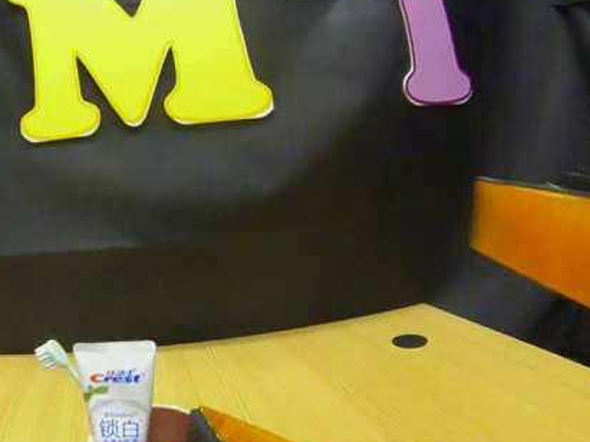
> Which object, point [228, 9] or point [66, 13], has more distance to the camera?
point [228, 9]
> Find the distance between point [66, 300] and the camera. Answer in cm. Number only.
49.4
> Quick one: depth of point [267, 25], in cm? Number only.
57.6
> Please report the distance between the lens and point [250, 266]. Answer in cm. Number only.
58.0
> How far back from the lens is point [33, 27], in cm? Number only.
46.5
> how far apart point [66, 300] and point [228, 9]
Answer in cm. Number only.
48.0
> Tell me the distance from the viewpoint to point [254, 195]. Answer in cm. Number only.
56.7
